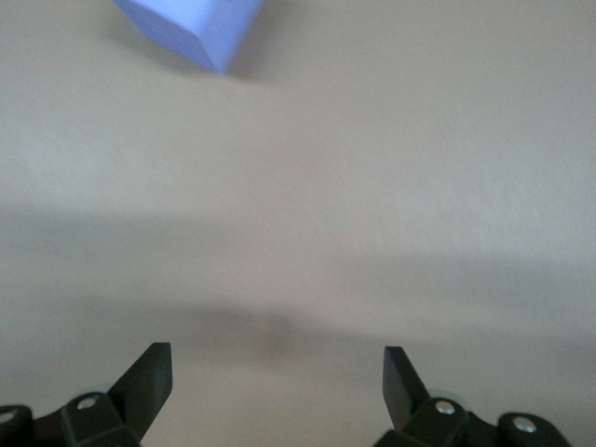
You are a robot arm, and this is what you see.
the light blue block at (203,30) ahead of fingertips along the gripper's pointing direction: 0.04 meters
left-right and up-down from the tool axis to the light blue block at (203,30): 0.04 meters to the left / 0.16 meters up
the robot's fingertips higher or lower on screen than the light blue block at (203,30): lower
